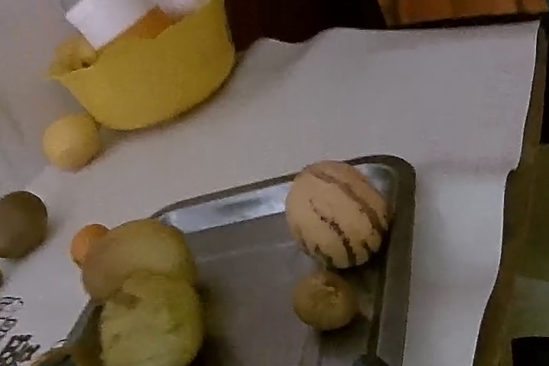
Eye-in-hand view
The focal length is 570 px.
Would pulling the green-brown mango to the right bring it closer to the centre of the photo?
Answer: yes
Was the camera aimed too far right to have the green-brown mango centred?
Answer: yes
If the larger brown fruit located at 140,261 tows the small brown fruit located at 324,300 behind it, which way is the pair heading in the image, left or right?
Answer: left
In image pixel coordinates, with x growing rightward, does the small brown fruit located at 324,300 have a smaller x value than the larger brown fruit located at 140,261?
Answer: no
